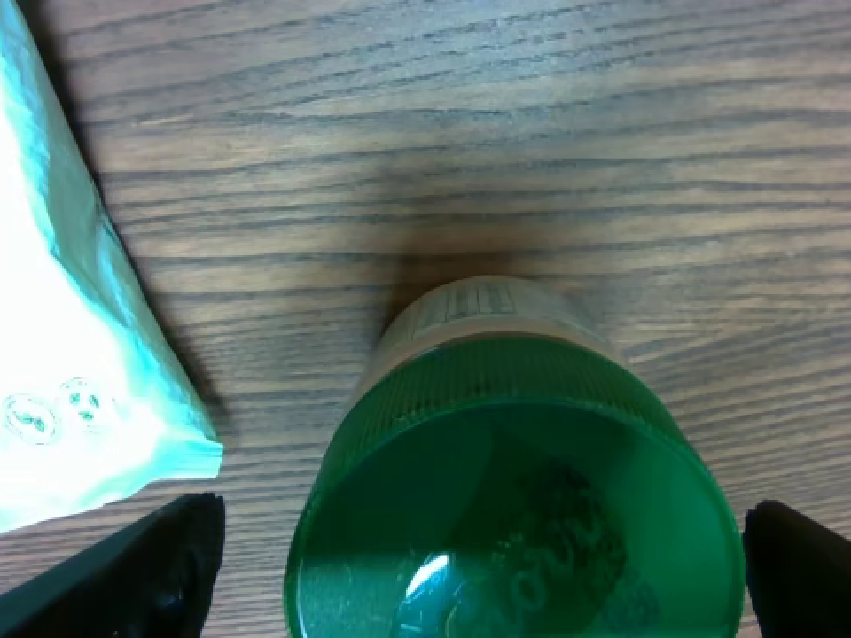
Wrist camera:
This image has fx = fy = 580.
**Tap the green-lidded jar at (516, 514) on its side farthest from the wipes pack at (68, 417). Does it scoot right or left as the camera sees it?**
left

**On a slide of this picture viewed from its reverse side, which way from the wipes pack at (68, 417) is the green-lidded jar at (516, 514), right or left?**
left

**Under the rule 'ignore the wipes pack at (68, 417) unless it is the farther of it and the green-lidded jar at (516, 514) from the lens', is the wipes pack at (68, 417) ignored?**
no

